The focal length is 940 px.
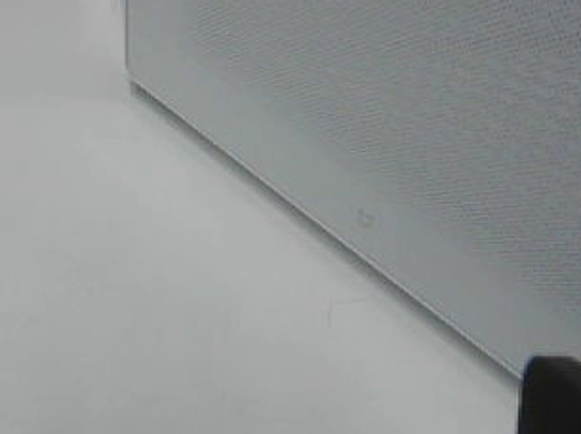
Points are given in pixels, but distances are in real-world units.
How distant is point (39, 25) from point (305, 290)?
0.840 feet

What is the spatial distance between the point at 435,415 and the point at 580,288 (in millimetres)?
92

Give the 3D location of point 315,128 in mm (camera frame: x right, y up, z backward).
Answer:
(11, 42, -444)

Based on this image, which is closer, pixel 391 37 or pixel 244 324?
pixel 391 37

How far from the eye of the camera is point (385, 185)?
429mm

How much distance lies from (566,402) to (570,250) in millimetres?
270

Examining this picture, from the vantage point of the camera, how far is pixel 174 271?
1.526 feet

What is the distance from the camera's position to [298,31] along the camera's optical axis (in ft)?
1.37

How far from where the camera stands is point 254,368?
43.4cm

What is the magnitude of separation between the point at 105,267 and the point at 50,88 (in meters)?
0.14

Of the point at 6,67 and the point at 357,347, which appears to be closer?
the point at 357,347

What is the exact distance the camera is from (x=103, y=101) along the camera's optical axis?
0.54 m

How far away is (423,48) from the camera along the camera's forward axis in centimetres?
37.1

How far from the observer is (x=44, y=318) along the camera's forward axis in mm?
438

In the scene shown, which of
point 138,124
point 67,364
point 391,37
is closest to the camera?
point 391,37

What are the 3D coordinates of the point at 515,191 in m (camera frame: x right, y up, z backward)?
(0.086, 0.010, -0.376)

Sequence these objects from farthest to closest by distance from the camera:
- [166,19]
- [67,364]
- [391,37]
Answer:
[166,19], [67,364], [391,37]

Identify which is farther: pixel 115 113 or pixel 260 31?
pixel 115 113

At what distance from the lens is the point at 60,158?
507 millimetres

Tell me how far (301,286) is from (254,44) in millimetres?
120

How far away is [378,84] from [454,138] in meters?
0.04

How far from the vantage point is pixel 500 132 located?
0.37 metres

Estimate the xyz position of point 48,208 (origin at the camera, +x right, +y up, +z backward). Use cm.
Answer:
(-12.7, 0.4, -48.3)
